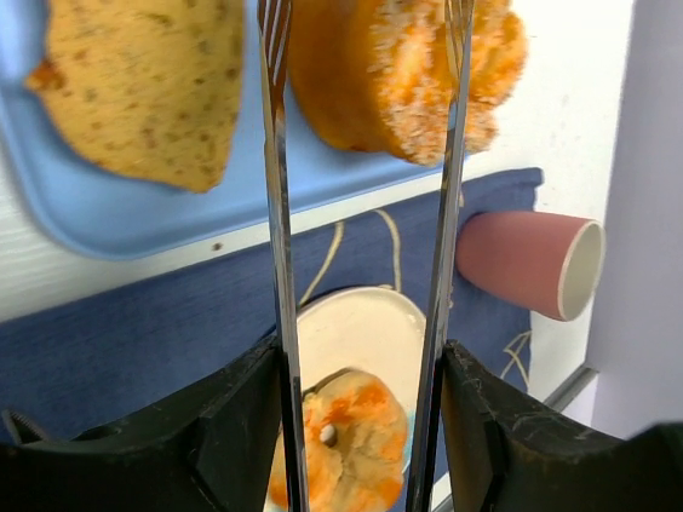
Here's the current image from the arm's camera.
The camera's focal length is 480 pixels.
(1) Counting pixel columns from the left edge, does the tray seen at [109, 217] come before the middle column?
Solution: Yes
(2) Would shifting the gripper slightly rightward, as seen by the camera, bring it nearer to the bread seen at [136, 81]?
Solution: No
